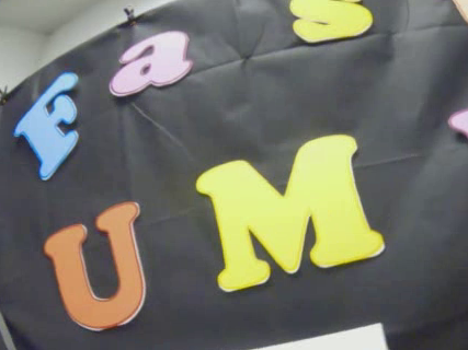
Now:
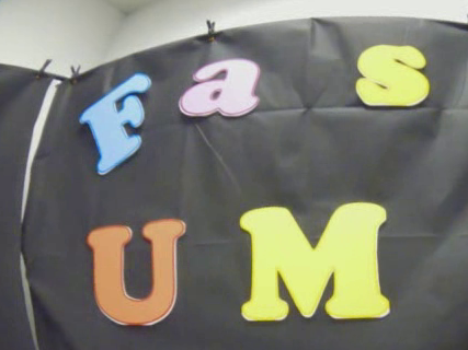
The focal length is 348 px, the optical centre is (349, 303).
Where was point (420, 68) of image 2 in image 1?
[358, 1]
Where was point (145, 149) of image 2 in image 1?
[83, 142]
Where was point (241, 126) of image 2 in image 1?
[178, 92]
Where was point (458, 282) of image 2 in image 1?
[455, 200]
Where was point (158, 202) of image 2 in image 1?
[107, 192]
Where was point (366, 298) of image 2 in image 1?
[355, 236]
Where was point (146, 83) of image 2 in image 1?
[73, 80]
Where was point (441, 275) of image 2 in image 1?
[433, 196]
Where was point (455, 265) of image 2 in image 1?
[446, 182]
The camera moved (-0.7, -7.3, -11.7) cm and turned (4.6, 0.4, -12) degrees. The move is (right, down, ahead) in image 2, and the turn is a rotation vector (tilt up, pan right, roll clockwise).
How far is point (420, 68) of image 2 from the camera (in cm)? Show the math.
Same point in image 1: (358, 1)
Lens distortion: too large to triangulate
Estimated depth ≈ 73.6 cm
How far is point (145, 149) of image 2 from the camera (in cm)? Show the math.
Same point in image 1: (83, 142)
Lens distortion: too large to triangulate
Estimated depth ≈ 73.7 cm
